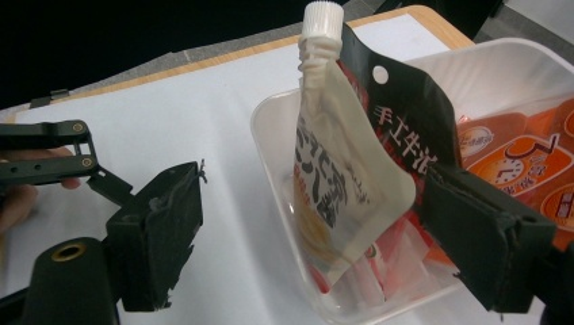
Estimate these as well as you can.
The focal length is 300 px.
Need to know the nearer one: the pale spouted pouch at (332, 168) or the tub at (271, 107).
pale spouted pouch
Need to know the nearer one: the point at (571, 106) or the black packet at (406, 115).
black packet at (406, 115)
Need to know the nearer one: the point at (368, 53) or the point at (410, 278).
point at (368, 53)
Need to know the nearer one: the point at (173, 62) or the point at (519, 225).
point at (519, 225)
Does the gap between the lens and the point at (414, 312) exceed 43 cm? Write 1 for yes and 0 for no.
0
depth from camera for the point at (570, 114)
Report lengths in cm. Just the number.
19.1
